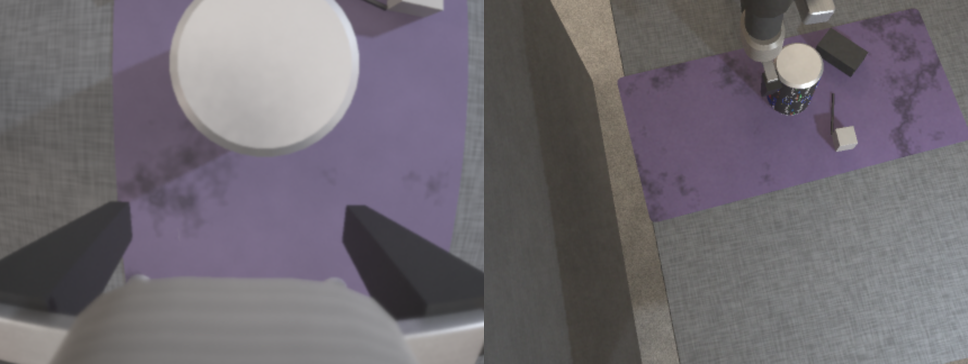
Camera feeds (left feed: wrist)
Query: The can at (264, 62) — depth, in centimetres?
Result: 13.5 cm
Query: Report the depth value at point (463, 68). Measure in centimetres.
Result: 23.2 cm
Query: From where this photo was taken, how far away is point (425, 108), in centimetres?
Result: 24.1 cm
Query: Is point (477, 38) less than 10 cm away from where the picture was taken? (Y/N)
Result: N
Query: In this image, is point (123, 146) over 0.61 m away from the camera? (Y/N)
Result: N
